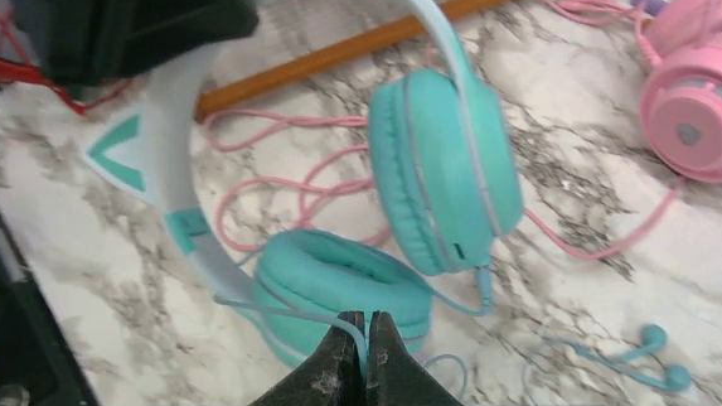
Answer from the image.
[request] To widen the gap between the cat-ear headphones at pixel [717, 96] and the ear cup at pixel [319, 272] by moving only the cat-ear headphones at pixel [717, 96], should it be shoved left or right in the image?
[reply] Right.
[request] If this photo were printed on thin paper and viewed through the back against a light, would the teal headphones at pixel [442, 160] appear to the left or right of the ear cup at pixel [319, 272]?
[reply] Left.
[request] Towing the cat-ear headphones at pixel [717, 96] and the teal headphones at pixel [442, 160] away from the lens together, is the cat-ear headphones at pixel [717, 96] the trailing one?
[reply] No.
[request] Which edge should a side-to-side scan start from, right or left, if the teal headphones at pixel [442, 160] is meant to come after the cat-ear headphones at pixel [717, 96]?
[reply] Right.
